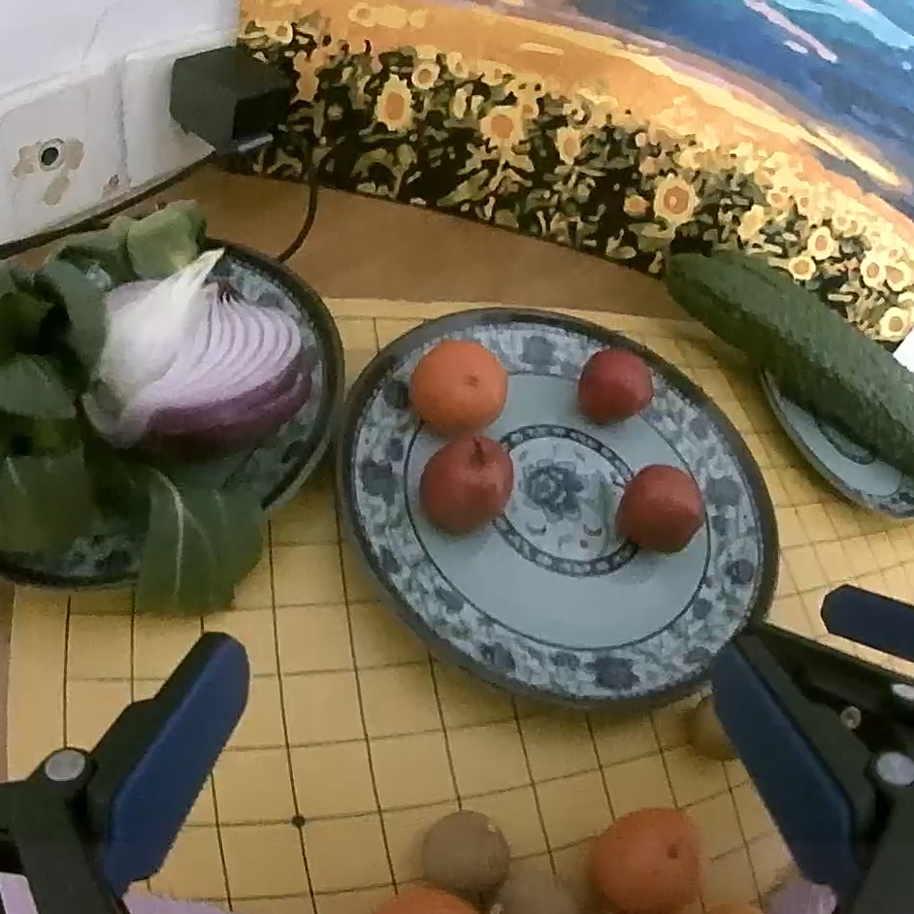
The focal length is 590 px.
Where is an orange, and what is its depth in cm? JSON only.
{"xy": [461, 382], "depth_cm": 20.6}
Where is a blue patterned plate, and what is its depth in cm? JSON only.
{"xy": [870, 482], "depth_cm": 28.6}
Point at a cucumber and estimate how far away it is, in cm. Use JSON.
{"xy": [784, 329], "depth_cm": 26.4}
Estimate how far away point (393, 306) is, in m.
0.271
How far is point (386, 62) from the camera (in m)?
0.268
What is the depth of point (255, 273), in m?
0.240
